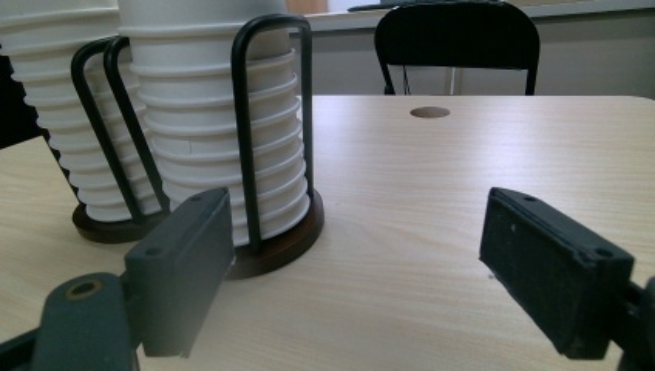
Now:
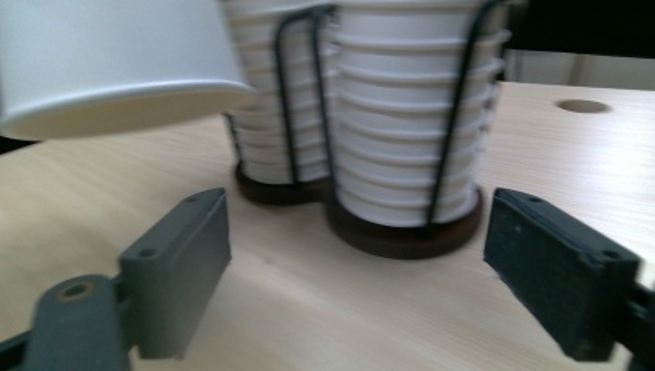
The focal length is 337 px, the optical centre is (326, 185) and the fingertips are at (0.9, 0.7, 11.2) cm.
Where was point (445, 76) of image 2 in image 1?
[228, 99]
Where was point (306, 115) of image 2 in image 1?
[131, 147]
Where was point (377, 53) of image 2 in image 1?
[164, 81]
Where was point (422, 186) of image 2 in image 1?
[240, 204]
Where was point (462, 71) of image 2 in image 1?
[240, 93]
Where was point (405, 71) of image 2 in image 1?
[192, 97]
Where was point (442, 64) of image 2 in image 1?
[223, 87]
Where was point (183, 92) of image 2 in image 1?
out of view
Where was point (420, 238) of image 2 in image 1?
[252, 256]
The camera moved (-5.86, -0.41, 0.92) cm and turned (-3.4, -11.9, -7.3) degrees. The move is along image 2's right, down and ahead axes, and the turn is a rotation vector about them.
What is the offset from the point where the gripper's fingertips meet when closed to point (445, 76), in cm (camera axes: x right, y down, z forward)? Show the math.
In image 1: (228, 99)
Lens distortion: small
With the camera's turn undone = (228, 99) rotated by (3.4, 11.9, 7.3) degrees = (312, 73)
Shift in x = 312 - 445 = -133 px
Pixels from centre = 312 - 326 = -14 px
Depth = (focal length * move right - pixels from centre * move ahead) / shift = (337 * (-5.86) - (-14) * 0.92) / (-133) = (-1974.82 - (-12.88)) / (-133) = -1961.94 / (-133) = 14.8 cm
Right of the camera = (x - centre x) * depth / focal length = (445 - 326) * 14.8 / 337 = 5.2 cm
Down from the camera = (y - centre y) * depth / focal length = (76 - 185) * 14.8 / 337 = -4.8 cm
From the fingertips = (right, down, depth) - fingertips = (5.2, -4.8, 14.8) - (0.9, 0.7, 11.2) = (4.3, -5.5, 3.6) cm
Between the fingers? no
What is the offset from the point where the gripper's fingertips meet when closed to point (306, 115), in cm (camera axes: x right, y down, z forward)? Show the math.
In image 1: (131, 147)
Lens distortion: small
With the camera's turn undone = (131, 147) rotated by (3.4, 11.9, 7.3) degrees = (221, 112)
Shift in x = 221 - 306 = -85 px
Pixels from centre = 221 - 326 = -105 px
Depth = (focal length * move right - pixels from centre * move ahead) / shift = (337 * (-5.86) - (-105) * 0.92) / (-85) = (-1974.82 - (-96.6)) / (-85) = -1878.22 / (-85) = 22.1 cm
Right of the camera = (x - centre x) * depth / focal length = (306 - 326) * 22.1 / 337 = -1.3 cm
Down from the camera = (y - centre y) * depth / focal length = (115 - 185) * 22.1 / 337 = -4.6 cm
From the fingertips = (right, down, depth) - fingertips = (-1.3, -4.6, 22.1) - (0.9, 0.7, 11.2) = (-2.2, -5.3, 10.9) cm
Between the fingers? no
